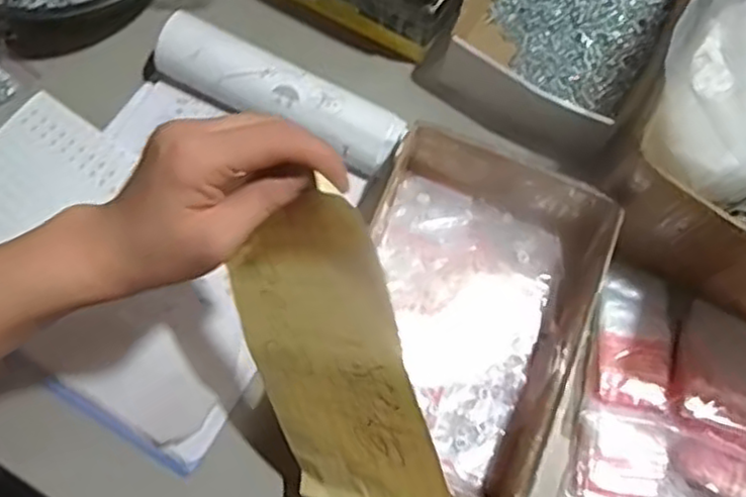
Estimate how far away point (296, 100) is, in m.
0.57
